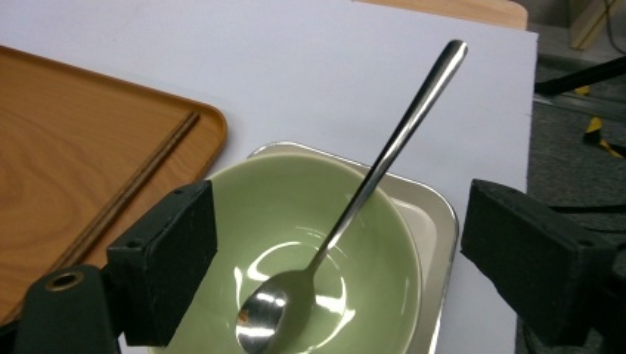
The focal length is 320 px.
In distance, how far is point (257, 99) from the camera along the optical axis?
0.952 ft

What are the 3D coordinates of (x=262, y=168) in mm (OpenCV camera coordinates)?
(-27, -5, 173)

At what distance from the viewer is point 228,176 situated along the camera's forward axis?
6.61 inches

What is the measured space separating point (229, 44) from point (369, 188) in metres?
0.262

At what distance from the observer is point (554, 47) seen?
1.247 meters

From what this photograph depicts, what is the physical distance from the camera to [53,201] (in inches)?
9.32

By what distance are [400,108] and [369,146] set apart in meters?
0.051

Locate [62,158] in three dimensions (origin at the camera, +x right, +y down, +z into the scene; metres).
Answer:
(-0.203, -0.016, 0.259)

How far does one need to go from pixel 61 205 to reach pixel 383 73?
28.8 cm

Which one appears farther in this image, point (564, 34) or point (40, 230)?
point (564, 34)

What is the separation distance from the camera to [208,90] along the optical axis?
30.0 cm

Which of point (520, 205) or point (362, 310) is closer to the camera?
point (520, 205)

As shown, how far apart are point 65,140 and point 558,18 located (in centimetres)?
177.6

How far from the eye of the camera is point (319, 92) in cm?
29.2

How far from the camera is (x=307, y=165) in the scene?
172 mm

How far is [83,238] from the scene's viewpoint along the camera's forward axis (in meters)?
0.216

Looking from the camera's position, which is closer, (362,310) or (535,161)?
(362,310)
